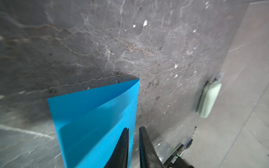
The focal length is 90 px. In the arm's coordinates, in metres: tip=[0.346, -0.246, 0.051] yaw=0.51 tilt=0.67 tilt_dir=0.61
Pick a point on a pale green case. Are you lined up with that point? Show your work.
Pale green case: at (209, 99)
Spot straight below the gripper: (115, 113)
Error right in the picture ≈ 0.419 m
Error up in the picture ≈ -0.144 m, ignoring height (the point only appears above the landing spot because of the viewpoint)
Picture right, in the arm's axes = (cos(yaw), sin(yaw)) = (cos(0.51), sin(0.51)) = (0.873, 0.488)
Picture up, in the arm's axes = (-sin(yaw), cos(yaw)) = (-0.488, 0.873)
Move = error right × picture right + error up × picture up = 0.419 × (0.873, 0.488) + (-0.144) × (-0.488, 0.873) = (0.436, 0.079) m
Goal = tip + move = (0.346, -0.246) + (0.436, 0.079) = (0.782, -0.167) m
Length of the move = √(0.436² + 0.079²) = 0.443 m
Lined up (within 0.02 m)? 0.443 ≥ 0.02, so no
